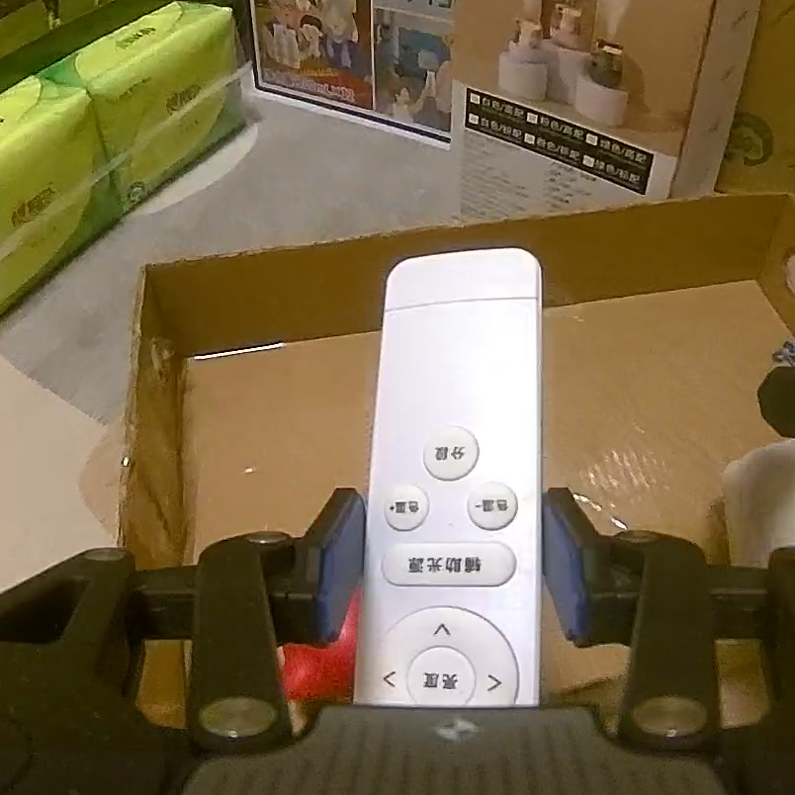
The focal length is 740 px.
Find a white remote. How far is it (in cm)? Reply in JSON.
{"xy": [450, 607], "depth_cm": 13.5}
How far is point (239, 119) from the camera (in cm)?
50.3
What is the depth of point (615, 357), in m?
0.36
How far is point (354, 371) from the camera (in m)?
0.35
